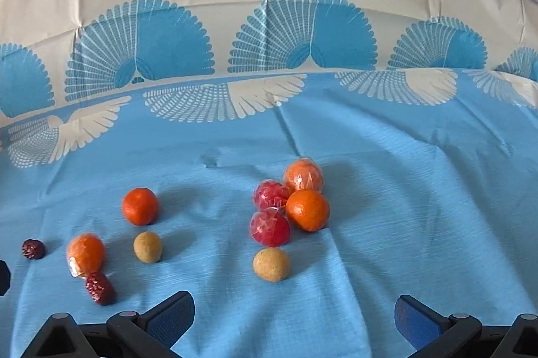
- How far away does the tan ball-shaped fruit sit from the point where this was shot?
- Maybe 22.1cm.
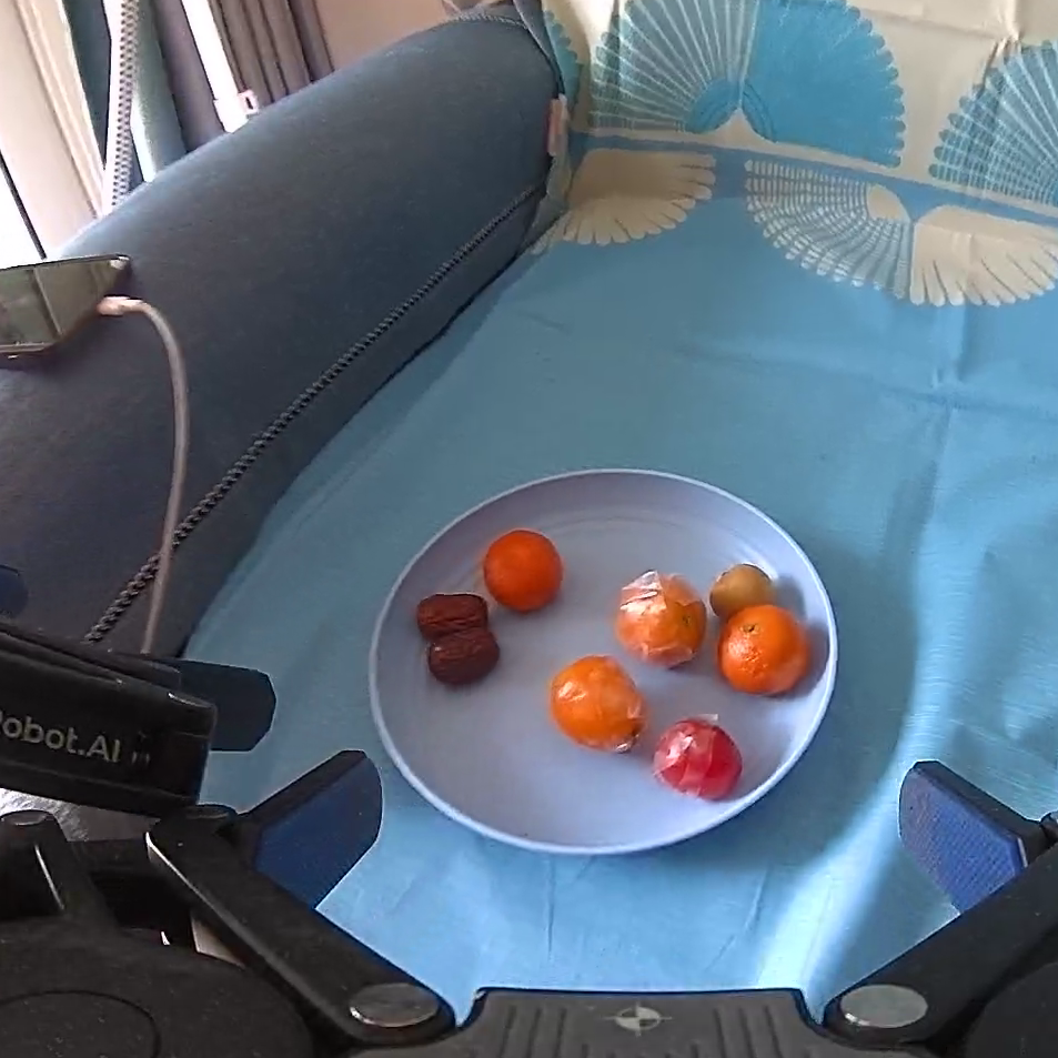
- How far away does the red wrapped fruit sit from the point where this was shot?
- Maybe 30.2cm.
